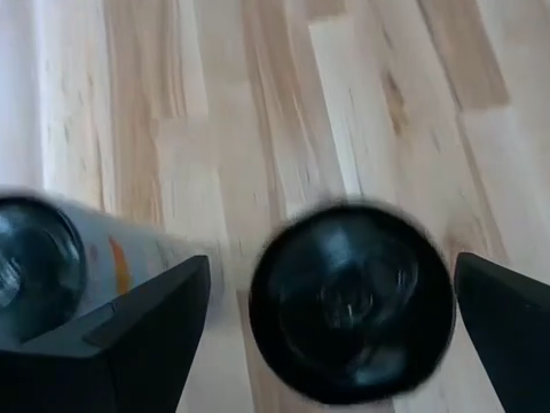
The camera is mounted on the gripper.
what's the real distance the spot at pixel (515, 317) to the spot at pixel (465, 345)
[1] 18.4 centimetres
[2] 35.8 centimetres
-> [1] 18.4 centimetres
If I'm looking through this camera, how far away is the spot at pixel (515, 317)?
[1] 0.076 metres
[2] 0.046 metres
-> [1] 0.076 metres
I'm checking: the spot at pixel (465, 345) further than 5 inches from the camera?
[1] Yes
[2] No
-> [1] Yes
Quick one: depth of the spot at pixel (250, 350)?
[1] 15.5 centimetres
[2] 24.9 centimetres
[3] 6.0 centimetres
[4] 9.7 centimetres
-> [2] 24.9 centimetres
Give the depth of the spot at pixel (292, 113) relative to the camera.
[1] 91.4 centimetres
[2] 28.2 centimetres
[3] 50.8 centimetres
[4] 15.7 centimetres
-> [2] 28.2 centimetres
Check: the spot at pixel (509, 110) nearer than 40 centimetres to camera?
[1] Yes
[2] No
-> [1] Yes
